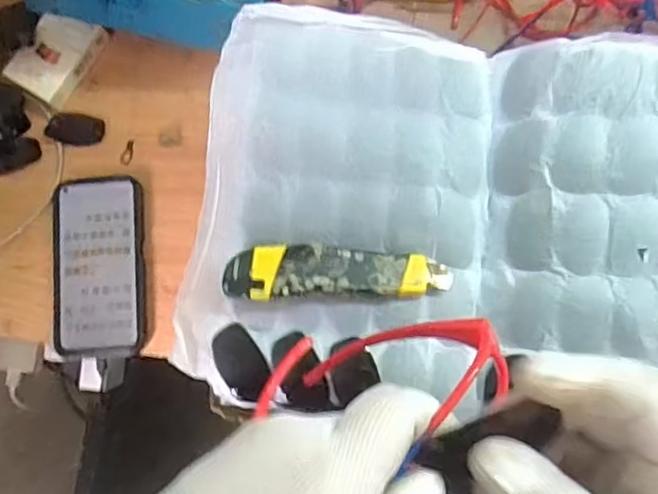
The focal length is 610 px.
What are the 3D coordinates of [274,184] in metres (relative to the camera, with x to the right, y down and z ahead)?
(-0.040, -0.046, 0.448)

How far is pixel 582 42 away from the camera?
467mm

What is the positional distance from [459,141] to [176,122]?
281mm

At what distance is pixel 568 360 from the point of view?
205 millimetres

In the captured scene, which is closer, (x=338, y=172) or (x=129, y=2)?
(x=338, y=172)

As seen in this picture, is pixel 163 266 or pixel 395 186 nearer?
pixel 395 186

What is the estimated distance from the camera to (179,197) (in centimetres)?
57.5

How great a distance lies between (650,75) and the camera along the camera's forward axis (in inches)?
17.64

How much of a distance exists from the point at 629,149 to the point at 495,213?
0.102 meters

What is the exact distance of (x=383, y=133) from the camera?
453 mm

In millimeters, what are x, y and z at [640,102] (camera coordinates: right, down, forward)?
(225, -104, 444)

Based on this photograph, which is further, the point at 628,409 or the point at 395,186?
the point at 395,186

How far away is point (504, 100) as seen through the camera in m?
0.476

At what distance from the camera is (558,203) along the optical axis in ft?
1.450

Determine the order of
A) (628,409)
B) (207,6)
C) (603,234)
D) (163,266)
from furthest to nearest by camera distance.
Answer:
1. (163,266)
2. (207,6)
3. (603,234)
4. (628,409)

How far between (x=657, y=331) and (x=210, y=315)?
12.43 inches

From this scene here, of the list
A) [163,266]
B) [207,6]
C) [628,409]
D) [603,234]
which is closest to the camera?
[628,409]

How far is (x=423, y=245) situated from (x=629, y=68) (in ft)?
0.651

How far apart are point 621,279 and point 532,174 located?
9.8cm

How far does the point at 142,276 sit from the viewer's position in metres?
0.555

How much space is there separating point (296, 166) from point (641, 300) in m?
0.264

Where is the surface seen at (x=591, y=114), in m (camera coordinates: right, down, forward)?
(0.191, -0.097, 0.448)

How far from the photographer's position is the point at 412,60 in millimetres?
462
